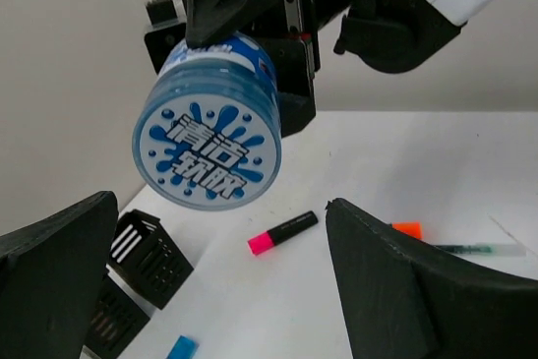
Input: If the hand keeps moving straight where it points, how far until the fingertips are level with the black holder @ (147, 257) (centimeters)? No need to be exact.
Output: 15 cm
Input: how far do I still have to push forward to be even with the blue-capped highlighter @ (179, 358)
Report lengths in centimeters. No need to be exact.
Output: 3 cm
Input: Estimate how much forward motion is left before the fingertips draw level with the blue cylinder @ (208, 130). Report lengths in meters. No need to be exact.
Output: 0.03 m
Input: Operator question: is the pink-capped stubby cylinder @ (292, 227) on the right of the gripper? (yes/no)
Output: Yes
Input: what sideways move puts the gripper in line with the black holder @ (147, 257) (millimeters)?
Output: Left by 112 mm
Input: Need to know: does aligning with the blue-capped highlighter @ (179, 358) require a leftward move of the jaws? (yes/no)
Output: Yes
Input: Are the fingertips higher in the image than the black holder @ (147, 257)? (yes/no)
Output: Yes
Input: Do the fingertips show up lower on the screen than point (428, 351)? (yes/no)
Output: No
